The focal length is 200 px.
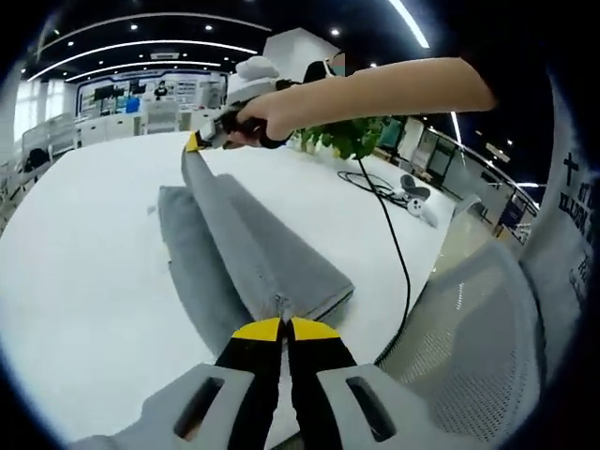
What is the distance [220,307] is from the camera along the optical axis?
7.06 inches

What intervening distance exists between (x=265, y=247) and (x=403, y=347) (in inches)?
9.10

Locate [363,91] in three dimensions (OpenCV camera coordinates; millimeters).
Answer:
(66, -129, 147)

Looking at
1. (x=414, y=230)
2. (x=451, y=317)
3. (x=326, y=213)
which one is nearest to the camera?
(x=451, y=317)

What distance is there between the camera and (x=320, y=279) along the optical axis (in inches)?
9.00

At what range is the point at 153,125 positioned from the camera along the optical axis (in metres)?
1.828

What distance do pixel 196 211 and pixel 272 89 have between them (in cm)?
21.8

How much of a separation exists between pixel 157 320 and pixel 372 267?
0.319 m

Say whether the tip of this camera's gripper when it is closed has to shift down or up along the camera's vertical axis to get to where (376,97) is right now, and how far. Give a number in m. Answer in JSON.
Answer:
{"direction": "up", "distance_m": 0.172}

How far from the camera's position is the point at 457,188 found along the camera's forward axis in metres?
4.444

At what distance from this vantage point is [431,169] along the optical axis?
491.6 centimetres

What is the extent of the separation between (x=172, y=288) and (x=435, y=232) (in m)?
0.710

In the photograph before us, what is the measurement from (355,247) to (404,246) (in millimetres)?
150

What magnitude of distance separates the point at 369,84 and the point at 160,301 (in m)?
0.305

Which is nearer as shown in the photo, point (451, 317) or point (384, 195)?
point (451, 317)

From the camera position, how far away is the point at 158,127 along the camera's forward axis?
1890 mm

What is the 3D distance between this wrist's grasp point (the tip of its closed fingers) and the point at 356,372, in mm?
74

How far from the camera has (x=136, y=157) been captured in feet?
1.536

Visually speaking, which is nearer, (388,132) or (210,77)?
(388,132)

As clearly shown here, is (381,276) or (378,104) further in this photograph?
(381,276)

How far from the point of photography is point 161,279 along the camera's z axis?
192 millimetres

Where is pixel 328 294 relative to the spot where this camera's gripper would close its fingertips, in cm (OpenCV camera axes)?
(4.1, 2.4, 8.6)

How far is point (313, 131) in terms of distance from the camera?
743 millimetres

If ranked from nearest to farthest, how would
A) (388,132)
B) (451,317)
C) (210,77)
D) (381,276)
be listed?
(451,317)
(381,276)
(388,132)
(210,77)

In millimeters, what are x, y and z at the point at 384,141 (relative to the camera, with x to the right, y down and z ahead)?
(908, -864, 1703)

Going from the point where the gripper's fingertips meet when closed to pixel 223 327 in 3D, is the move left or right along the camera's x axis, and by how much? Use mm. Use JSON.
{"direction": "left", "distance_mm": 64}

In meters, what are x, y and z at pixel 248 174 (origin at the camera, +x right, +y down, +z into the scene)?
(-0.121, -0.143, 0.515)
